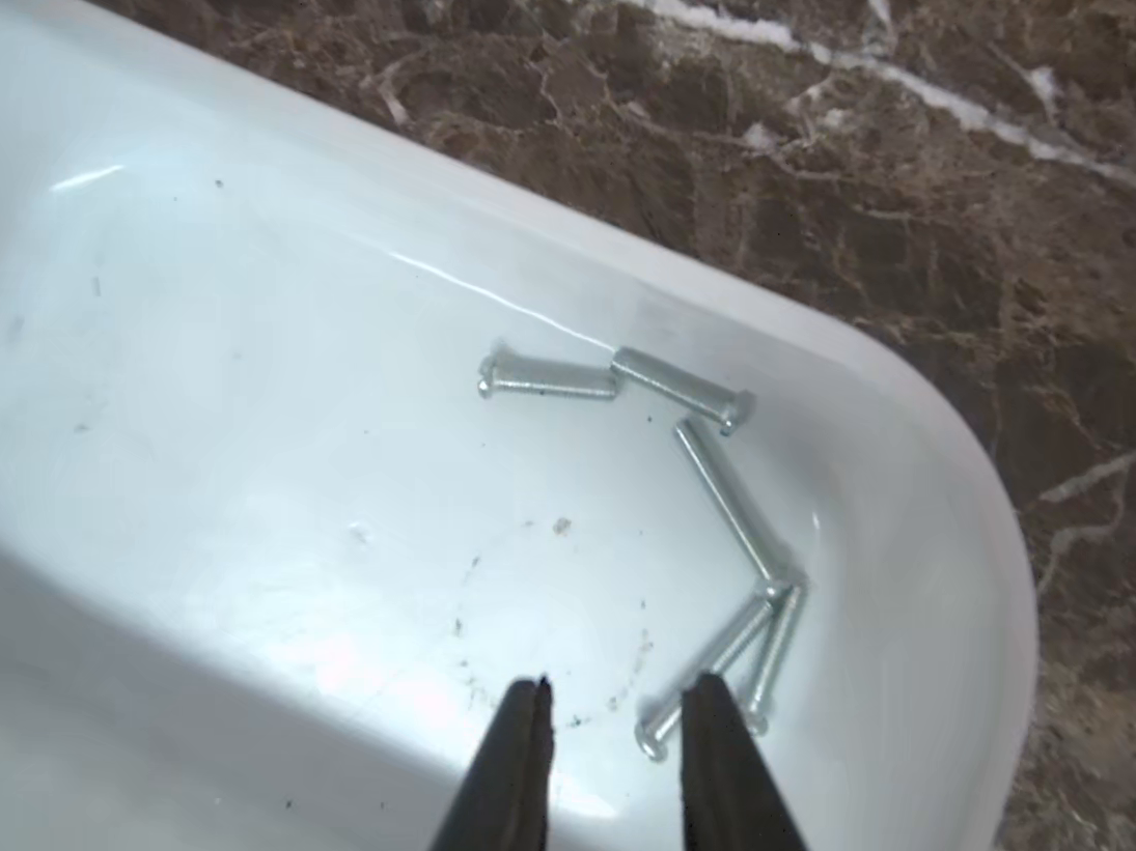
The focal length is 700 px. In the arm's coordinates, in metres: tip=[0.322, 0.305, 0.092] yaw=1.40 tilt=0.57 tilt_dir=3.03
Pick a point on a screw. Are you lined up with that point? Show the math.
Screw: at (727, 405)
Going straight down, the gripper lands at: (621, 582)
Offset right in the picture ~ 0.027 m
Offset up in the picture ~ 0.040 m
Picture right, in the arm's axes = (cos(yaw), sin(yaw)) = (cos(1.40), sin(1.40)) = (0.170, 0.985)
Picture up, in the arm's axes = (-sin(yaw), cos(yaw)) = (-0.985, 0.170)
Move = offset right * picture right + offset up * picture up = 0.027 * (0.170, 0.985) + 0.040 * (-0.985, 0.170) = (-0.035, 0.033) m
New position = tip + move = (0.322, 0.305) + (-0.035, 0.033) = (0.287, 0.338) m
Distance to move = sqrt((-0.035)**2 + 0.033**2) = 0.048 m
Lined up (within 0.02 m)? 0.048 >= 0.02, so no
